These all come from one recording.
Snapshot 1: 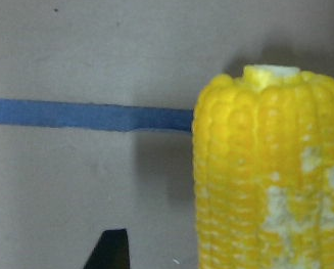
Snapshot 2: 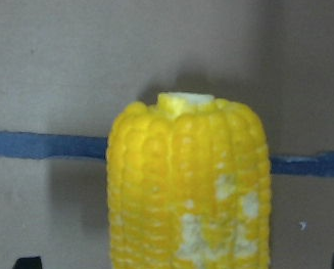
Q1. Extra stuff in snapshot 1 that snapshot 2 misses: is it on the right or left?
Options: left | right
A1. left

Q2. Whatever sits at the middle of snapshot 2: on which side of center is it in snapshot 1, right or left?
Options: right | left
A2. right

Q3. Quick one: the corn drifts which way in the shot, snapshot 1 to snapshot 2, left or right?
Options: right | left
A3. left

